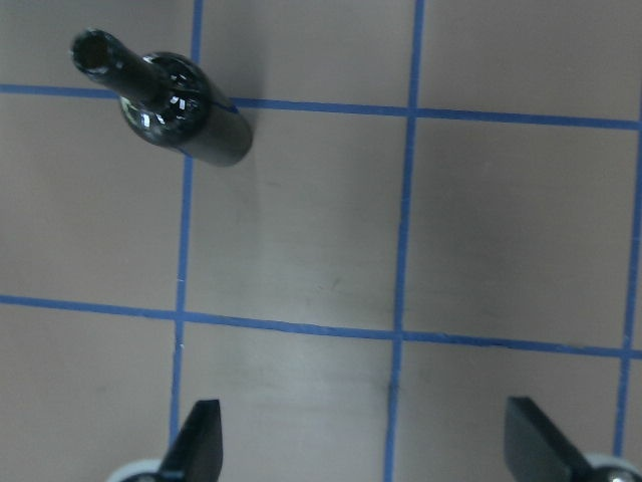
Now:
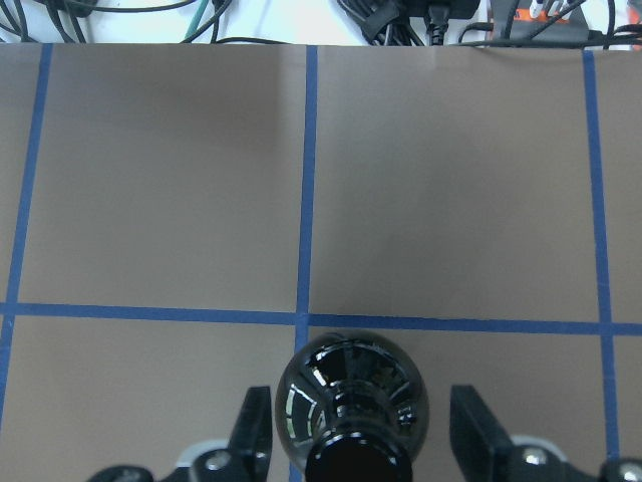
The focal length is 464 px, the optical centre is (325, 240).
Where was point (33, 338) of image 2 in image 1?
[6, 110]
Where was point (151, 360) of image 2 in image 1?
[88, 127]
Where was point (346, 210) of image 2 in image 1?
[228, 18]
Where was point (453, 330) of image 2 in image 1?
[302, 111]
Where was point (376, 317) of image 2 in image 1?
[247, 100]
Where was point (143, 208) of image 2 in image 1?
[79, 15]
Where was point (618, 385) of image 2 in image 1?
[417, 153]
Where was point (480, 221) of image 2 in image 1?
[329, 29]
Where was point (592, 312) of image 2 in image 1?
[405, 100]
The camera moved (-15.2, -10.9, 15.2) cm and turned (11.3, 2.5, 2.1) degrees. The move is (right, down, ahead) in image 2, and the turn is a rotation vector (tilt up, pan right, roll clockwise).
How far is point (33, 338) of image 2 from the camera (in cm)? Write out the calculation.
Same point in image 1: (6, 110)
Lens distortion: small
With the camera's turn undone = (6, 110) rotated by (-11.3, -2.5, -2.1) degrees = (-17, 214)
Shift in y = 214 - 338 = -124 px
Pixels from centre = 214 - 240 = -26 px
Depth = (focal length × move down - pixels from centre × move ahead) / shift = (464 × (-10.9) - (-26) × 15.2) / (-124) = (-5057.6 - (-395.2)) / (-124) = -4662.4 / (-124) = 37.6 cm
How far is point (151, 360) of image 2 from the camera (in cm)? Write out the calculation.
Same point in image 1: (88, 127)
Lens distortion: small
With the camera's turn undone = (88, 127) rotated by (-11.3, -2.5, -2.1) degrees = (66, 228)
Shift in y = 228 - 360 = -132 px
Pixels from centre = 228 - 240 = -12 px
Depth = (focal length × move down - pixels from centre × move ahead) / shift = (464 × (-10.9) - (-12) × 15.2) / (-132) = (-5057.6 - (-182.4)) / (-132) = -4875.2 / (-132) = 36.9 cm
